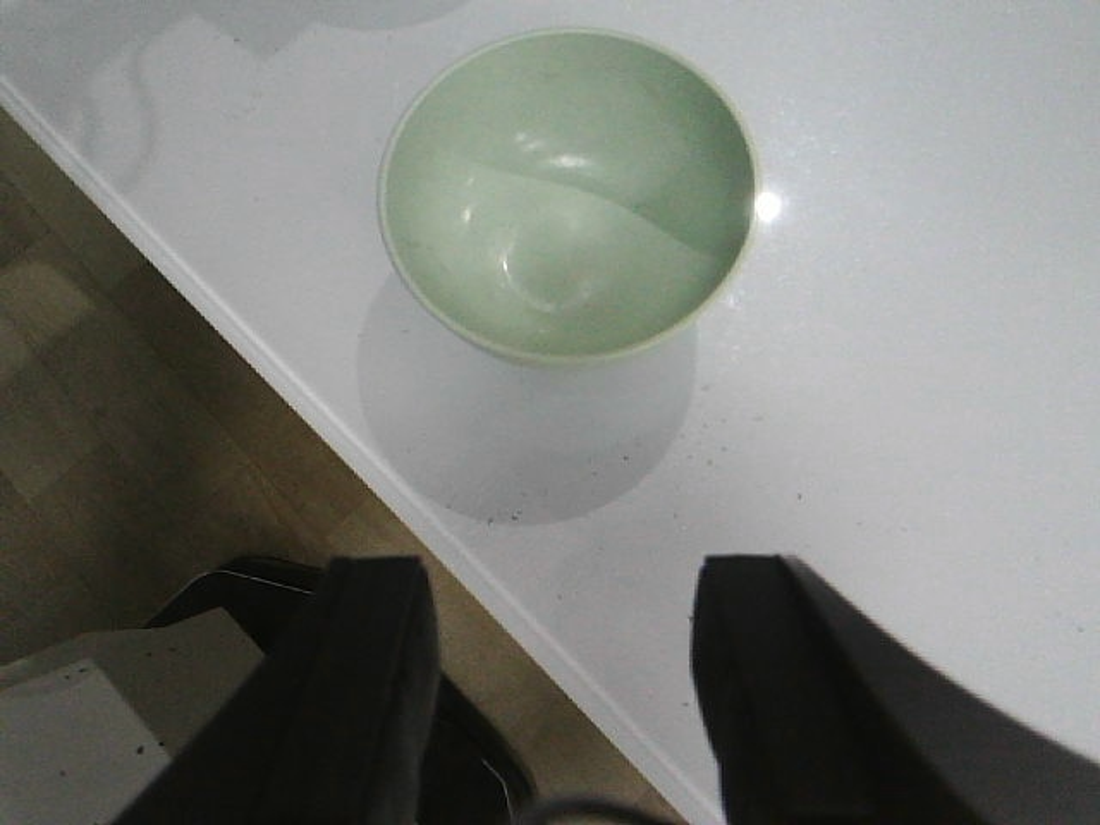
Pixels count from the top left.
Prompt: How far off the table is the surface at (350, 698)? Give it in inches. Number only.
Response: 9.2

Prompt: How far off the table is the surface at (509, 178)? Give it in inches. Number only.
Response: 0.9

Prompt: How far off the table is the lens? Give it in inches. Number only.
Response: 12.7

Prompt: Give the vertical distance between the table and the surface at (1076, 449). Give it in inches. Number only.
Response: 0.0

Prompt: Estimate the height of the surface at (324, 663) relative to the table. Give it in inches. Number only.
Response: 9.0

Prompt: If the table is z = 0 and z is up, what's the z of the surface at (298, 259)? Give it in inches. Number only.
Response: 0.0

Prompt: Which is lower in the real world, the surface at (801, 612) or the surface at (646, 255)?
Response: surface at (646, 255)

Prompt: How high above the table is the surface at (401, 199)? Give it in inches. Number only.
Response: 2.3

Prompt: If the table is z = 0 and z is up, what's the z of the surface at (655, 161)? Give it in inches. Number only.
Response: 1.3

